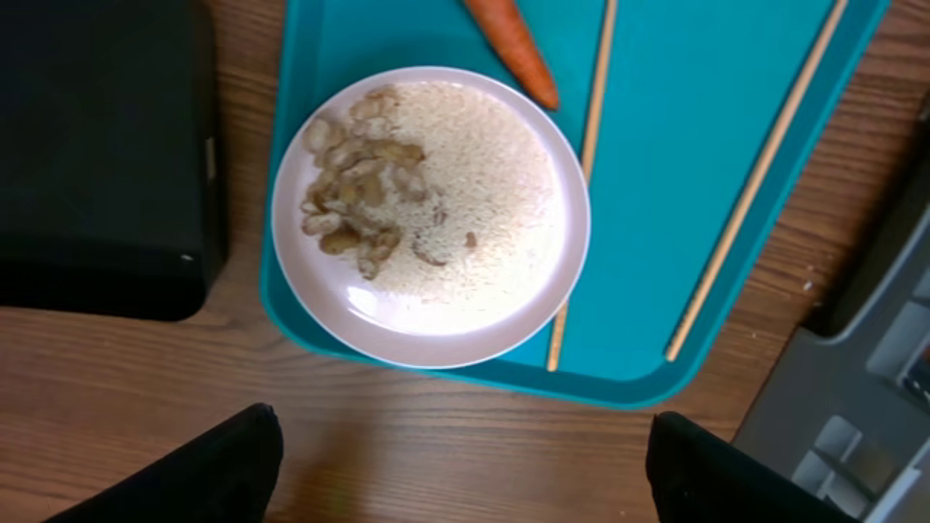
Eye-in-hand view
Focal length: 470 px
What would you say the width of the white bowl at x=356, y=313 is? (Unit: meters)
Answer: 0.185 meters
